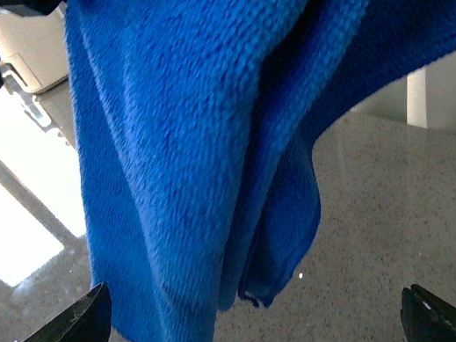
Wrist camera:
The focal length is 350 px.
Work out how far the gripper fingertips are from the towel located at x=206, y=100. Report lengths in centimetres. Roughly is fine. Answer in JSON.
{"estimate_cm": 5}
